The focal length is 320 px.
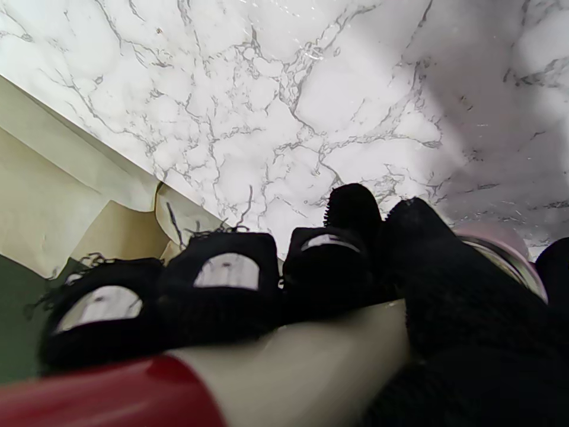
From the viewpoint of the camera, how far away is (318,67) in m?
0.250

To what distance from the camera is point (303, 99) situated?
0.915ft

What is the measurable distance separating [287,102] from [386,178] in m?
0.123

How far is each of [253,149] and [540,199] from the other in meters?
0.282

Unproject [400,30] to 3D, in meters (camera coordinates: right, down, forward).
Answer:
(0.076, -0.119, 0.208)

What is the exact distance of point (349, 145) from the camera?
11.98 inches

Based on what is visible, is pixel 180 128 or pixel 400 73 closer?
pixel 400 73

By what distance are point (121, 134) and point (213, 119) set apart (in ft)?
0.485

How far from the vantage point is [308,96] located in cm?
27.5

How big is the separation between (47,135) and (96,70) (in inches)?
8.97

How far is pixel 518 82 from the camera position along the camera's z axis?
0.682 feet

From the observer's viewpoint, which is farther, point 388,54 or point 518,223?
point 518,223

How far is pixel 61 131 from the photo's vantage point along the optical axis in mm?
502

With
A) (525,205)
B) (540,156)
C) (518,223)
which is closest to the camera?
(540,156)

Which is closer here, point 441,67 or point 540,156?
point 441,67

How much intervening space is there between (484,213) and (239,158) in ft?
0.883

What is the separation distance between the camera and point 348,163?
0.324 meters

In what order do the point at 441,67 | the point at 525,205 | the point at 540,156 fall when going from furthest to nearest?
the point at 525,205, the point at 540,156, the point at 441,67

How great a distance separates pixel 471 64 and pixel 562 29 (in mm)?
49

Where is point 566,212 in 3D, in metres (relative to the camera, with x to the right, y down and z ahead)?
(0.261, -0.002, 0.282)

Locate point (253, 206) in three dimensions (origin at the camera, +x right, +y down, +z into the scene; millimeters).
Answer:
(-42, -9, 455)

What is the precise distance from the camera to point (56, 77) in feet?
1.184

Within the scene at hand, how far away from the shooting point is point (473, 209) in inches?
12.58
